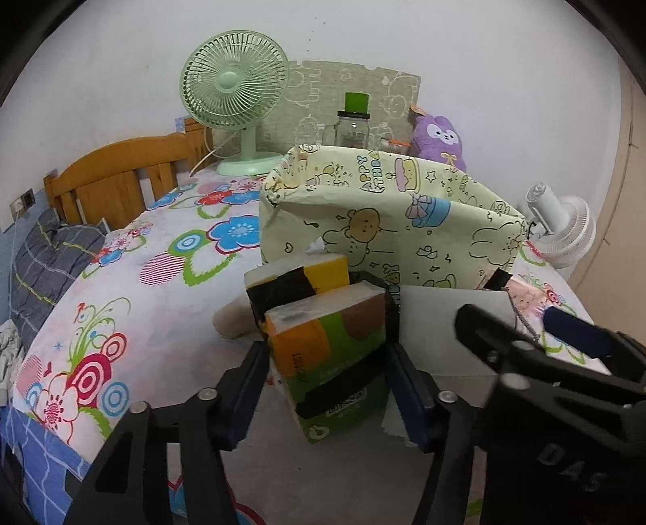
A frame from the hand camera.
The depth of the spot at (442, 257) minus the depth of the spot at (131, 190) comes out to -45.4 centimetres.
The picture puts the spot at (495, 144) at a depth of 55.2 centimetres.
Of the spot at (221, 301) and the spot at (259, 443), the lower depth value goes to the spot at (259, 443).
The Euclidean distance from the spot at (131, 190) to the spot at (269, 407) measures 88.2 centimetres.
